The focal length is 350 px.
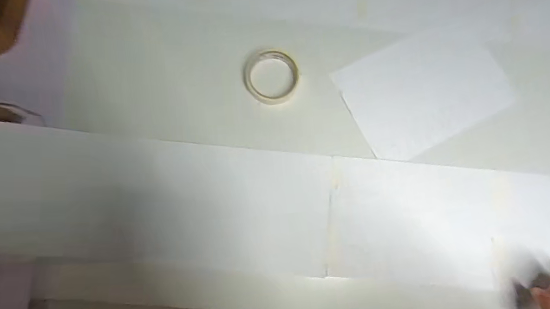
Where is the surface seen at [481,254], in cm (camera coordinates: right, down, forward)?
(33.1, 15.9, 56.6)

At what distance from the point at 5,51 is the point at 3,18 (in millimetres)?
57

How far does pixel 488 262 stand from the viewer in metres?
0.562

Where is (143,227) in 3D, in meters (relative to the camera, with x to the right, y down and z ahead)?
(-0.232, 0.127, 0.621)

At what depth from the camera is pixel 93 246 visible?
576 mm

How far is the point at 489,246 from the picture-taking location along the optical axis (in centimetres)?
56.1

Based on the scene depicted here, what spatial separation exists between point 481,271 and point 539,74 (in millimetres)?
450

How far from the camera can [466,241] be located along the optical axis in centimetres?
57.4

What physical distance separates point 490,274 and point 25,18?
0.854 metres

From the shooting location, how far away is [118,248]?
599 mm

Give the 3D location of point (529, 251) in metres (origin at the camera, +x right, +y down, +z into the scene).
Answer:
(0.400, 0.153, 0.556)

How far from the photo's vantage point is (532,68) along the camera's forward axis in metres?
0.739

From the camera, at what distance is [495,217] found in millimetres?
559

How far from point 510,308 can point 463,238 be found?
0.123 m

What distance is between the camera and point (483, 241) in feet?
1.849

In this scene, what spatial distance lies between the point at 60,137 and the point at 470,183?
0.650 meters

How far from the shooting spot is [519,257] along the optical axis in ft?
1.826

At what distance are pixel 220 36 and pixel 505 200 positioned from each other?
0.564 metres
